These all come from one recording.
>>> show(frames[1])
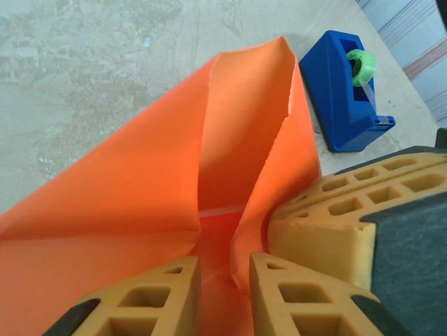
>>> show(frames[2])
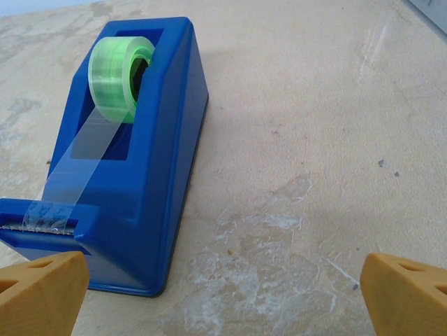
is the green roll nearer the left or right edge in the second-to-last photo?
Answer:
right
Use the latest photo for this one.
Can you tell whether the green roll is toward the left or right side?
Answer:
left
